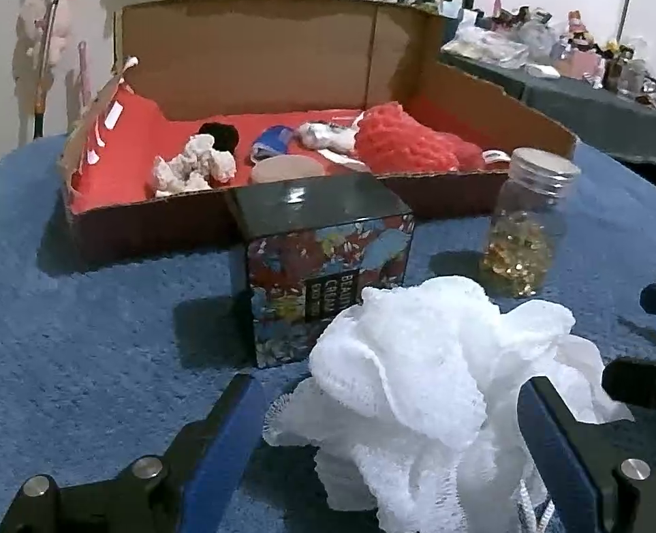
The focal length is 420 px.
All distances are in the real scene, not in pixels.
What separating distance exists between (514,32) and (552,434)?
145.2cm

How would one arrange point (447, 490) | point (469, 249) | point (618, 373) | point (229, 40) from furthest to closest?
point (229, 40)
point (469, 249)
point (618, 373)
point (447, 490)

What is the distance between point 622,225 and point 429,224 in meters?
0.20

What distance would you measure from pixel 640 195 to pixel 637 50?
1.75 m

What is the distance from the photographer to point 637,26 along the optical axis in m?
1.36

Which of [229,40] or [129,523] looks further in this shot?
[229,40]

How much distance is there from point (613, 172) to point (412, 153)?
1.091 ft

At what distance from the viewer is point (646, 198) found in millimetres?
377

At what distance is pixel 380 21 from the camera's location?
0.42m

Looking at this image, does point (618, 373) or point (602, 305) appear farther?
point (602, 305)

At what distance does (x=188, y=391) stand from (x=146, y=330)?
4.2 centimetres

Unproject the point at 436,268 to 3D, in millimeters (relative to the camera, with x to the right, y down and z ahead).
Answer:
(62, 1, 238)

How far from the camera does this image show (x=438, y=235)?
26.5 centimetres

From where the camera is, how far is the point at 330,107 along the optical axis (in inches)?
18.43

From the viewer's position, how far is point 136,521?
0.192 ft

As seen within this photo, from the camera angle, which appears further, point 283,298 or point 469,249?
point 469,249

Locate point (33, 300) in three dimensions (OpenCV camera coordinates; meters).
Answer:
(-0.163, 0.018, 0.189)

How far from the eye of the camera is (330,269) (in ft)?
0.51

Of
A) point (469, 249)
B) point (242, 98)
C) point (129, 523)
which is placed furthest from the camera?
point (242, 98)

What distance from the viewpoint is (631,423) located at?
14.4cm

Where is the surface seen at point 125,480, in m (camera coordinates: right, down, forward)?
(-0.042, 0.041, 0.069)

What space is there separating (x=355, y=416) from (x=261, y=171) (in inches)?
8.77

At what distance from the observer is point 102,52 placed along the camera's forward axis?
103.1cm
